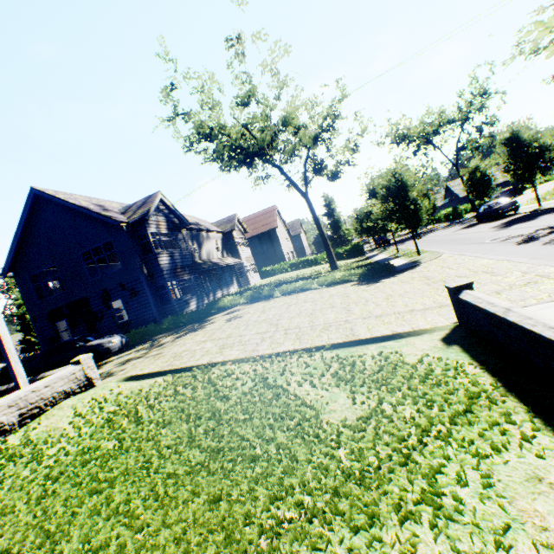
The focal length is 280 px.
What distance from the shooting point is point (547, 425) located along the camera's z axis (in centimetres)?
310

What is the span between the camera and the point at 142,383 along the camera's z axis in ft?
26.3

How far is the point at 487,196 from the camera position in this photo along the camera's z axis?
3012 cm

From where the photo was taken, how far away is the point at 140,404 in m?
6.43

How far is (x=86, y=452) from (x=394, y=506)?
5.30m

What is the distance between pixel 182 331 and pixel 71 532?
1212 centimetres

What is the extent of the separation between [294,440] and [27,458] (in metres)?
5.51

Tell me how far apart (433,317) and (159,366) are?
8038mm

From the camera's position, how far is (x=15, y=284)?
194 ft

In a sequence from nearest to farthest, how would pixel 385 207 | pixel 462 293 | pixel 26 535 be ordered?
pixel 26 535
pixel 462 293
pixel 385 207

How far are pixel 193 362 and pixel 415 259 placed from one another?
15.3m

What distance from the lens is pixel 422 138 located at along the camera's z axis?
46.3 m

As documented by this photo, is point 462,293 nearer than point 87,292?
Yes

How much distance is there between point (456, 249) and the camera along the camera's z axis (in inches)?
650

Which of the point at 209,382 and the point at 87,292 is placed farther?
the point at 87,292

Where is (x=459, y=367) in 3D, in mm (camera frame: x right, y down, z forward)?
(3089, 1533, 4695)

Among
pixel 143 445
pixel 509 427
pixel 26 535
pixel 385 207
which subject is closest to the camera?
pixel 509 427

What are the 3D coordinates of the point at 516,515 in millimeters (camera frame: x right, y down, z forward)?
(2032, 2025, 2352)

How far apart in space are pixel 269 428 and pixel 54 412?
21.2ft

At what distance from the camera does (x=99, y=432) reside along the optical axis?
5641 mm

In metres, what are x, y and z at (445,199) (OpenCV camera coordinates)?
(42.85, -19.72, 70.50)

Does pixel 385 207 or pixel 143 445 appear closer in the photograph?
pixel 143 445

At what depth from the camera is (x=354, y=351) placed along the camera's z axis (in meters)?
6.55
